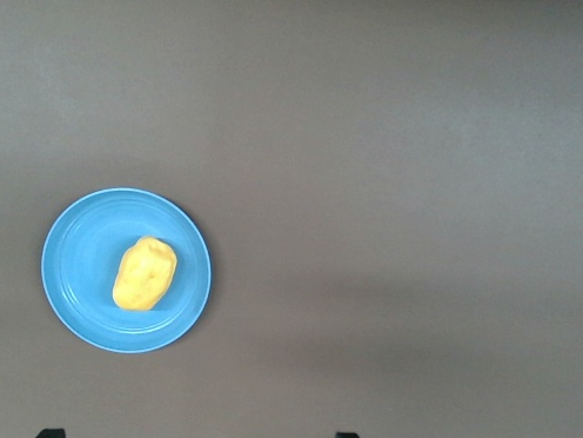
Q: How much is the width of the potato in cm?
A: 6.1 centimetres
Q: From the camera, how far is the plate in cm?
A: 55.1 centimetres
